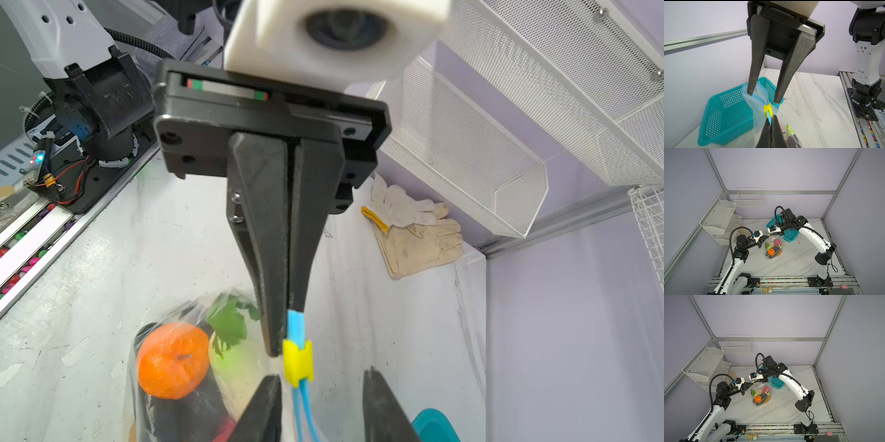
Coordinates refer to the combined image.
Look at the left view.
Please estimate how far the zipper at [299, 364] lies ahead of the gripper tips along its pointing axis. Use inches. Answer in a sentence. Projected onto the approach axis, the distance from the fingertips to the zipper at [299, 364] comes to 0.5 in.
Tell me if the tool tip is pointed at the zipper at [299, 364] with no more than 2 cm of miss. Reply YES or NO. YES.
